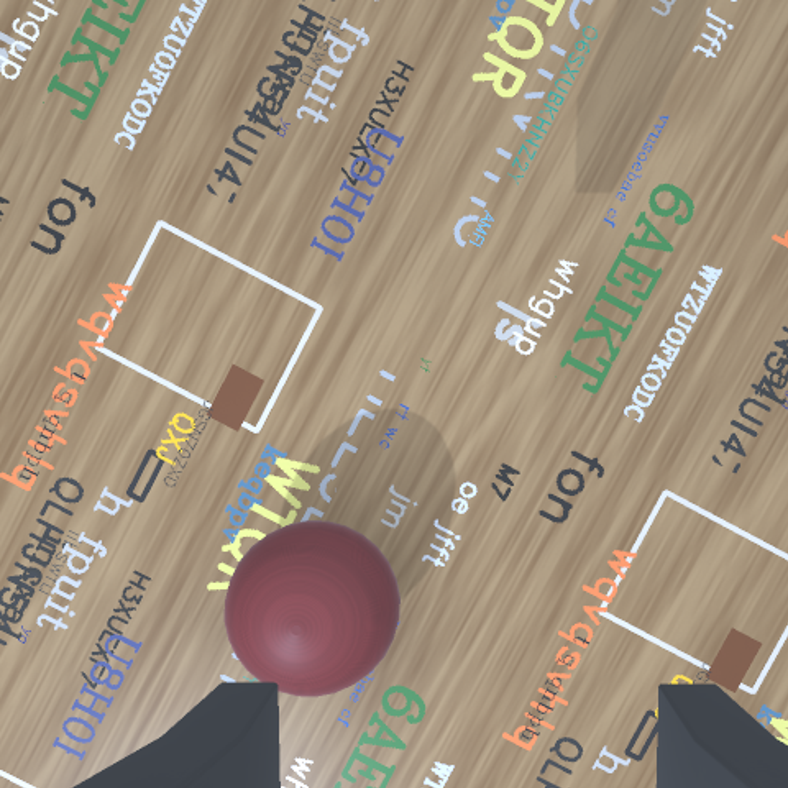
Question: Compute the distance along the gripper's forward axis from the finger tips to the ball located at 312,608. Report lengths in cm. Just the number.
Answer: 8.3

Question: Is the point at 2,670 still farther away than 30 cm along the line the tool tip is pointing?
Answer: nope

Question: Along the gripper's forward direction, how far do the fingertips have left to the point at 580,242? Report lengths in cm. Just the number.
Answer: 14.2

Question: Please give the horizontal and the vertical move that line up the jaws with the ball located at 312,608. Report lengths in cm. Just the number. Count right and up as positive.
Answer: (-4.3, 0.1)

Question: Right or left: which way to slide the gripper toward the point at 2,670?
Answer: left

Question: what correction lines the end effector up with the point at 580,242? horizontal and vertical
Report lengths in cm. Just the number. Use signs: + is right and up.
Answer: (3.8, 11.2)

